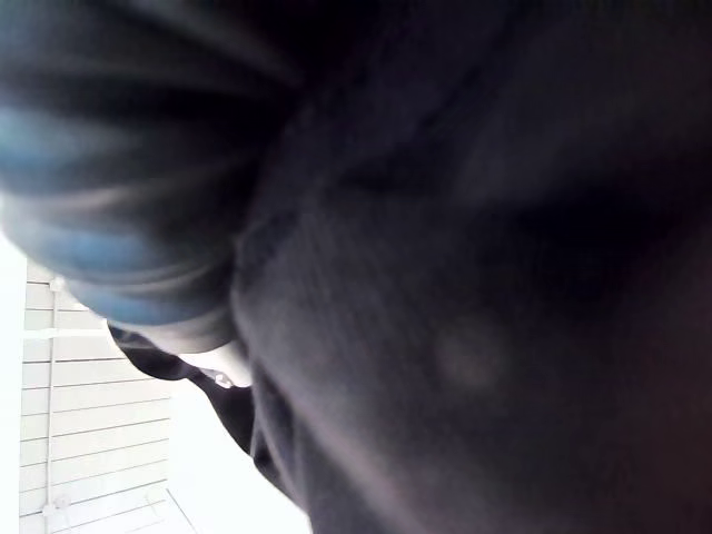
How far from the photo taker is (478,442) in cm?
6.8

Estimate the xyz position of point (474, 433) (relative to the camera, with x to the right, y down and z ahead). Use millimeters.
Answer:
(26, 31, 68)

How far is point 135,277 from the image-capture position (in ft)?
0.218

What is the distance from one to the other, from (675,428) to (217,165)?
0.277 ft

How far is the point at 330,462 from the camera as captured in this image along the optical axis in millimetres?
61

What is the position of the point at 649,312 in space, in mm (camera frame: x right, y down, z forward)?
(51, 5, 57)

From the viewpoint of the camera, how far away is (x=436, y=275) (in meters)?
0.068

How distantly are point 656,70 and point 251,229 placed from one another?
60 millimetres

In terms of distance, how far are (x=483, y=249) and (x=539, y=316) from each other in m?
0.016

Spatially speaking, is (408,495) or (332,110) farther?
(408,495)

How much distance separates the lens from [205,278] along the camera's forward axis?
0.072 meters

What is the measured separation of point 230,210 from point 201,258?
0.49 inches

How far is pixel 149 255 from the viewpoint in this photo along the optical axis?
6.0 cm

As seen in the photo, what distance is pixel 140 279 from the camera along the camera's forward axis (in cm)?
6.6

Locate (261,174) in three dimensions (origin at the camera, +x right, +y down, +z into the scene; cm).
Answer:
(-1.5, -1.8, 5.8)

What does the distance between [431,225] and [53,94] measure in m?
0.052

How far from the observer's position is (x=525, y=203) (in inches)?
2.12

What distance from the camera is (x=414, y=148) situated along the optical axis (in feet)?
0.157

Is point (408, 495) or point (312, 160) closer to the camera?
point (312, 160)

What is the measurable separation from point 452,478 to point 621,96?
77mm

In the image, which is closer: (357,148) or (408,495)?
(357,148)
